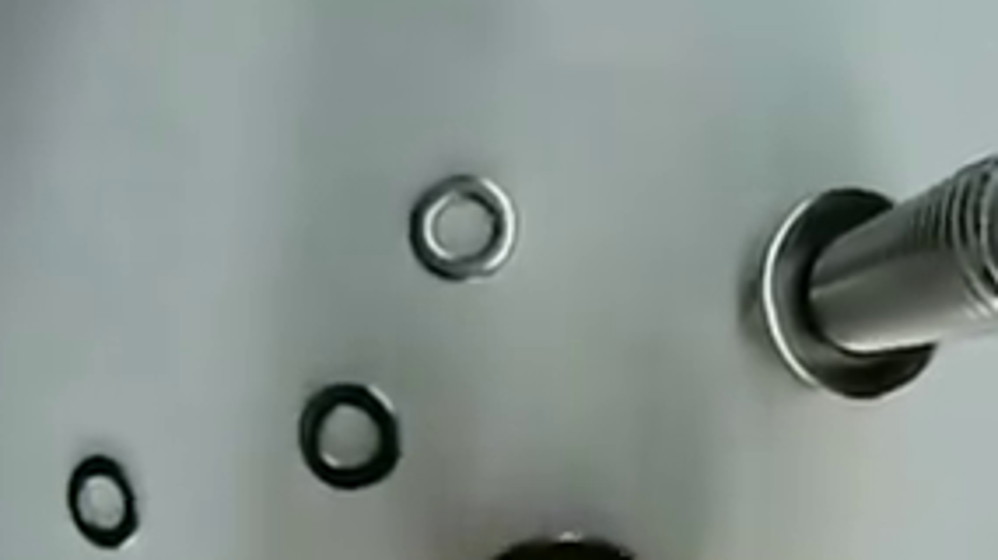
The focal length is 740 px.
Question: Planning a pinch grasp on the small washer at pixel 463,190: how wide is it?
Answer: 1.9 cm.

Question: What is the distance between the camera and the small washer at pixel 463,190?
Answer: 13.3 cm.

